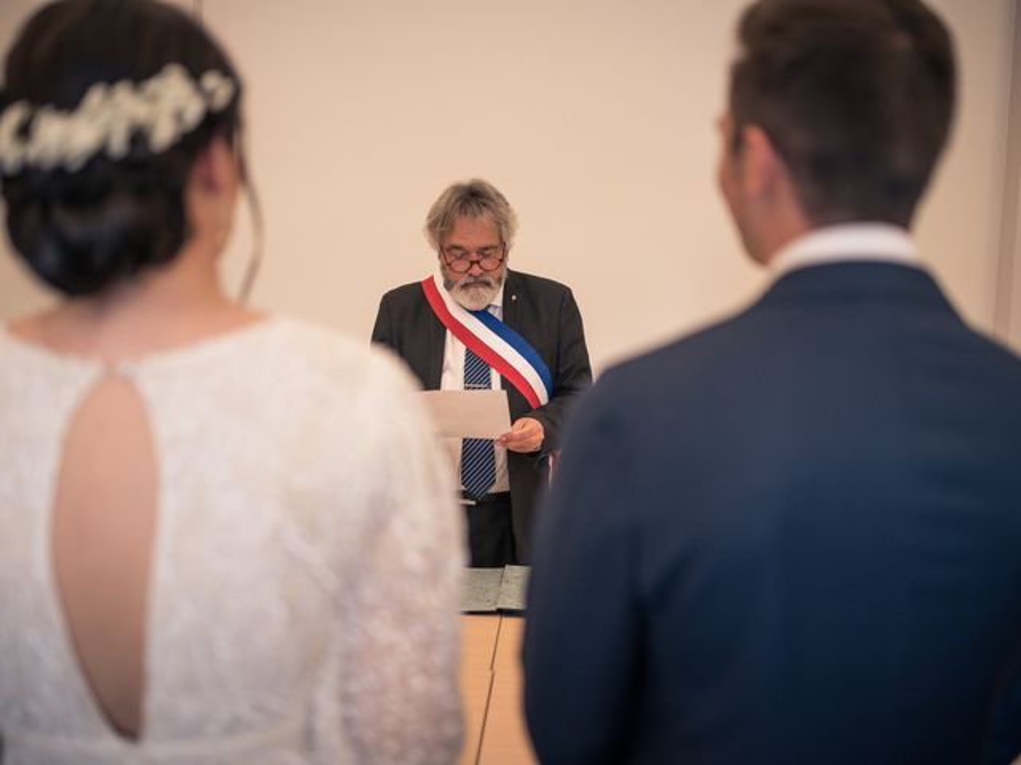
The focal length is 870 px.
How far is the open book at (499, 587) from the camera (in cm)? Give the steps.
Endpoints: (463, 589), (526, 589)
Physical size ≈ 13.2 cm
Size in pixels = 526 - 463 = 63 px
Depth = focal length × physical size / size in pixels = 870 × 13.2 / 63 = 182.3 cm
